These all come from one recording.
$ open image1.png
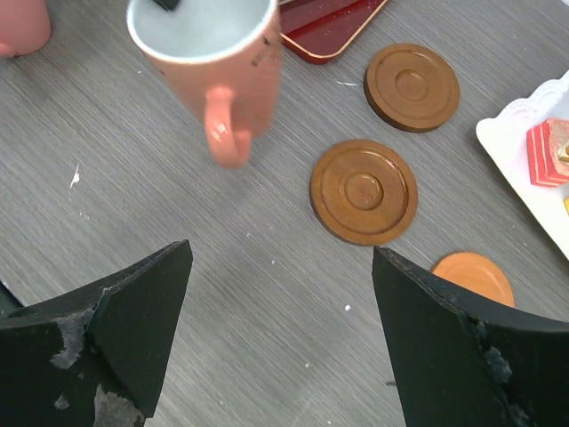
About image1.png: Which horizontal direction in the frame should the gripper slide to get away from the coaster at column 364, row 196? Left
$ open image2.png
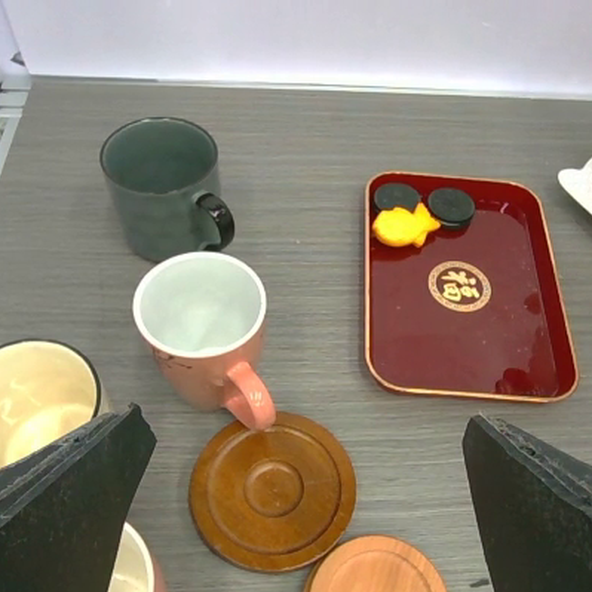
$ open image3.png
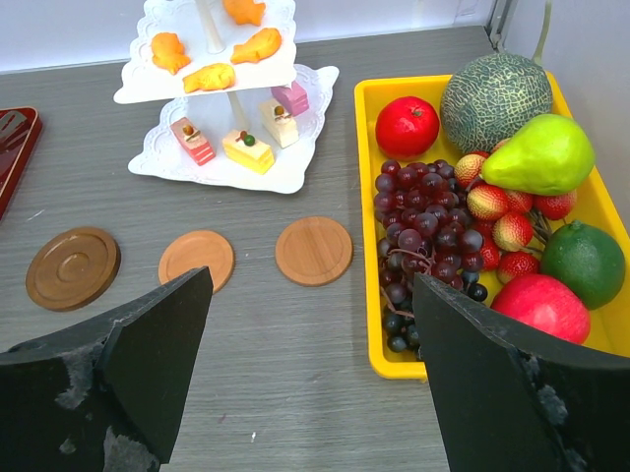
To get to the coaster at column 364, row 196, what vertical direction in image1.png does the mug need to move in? Down
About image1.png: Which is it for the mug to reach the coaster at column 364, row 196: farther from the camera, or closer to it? Farther
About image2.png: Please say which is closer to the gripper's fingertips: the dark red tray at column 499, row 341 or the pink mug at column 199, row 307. The pink mug
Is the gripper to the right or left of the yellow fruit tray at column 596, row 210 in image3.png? Left
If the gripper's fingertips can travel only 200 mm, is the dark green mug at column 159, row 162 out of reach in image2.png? Yes
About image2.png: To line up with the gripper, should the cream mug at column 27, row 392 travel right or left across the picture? Right
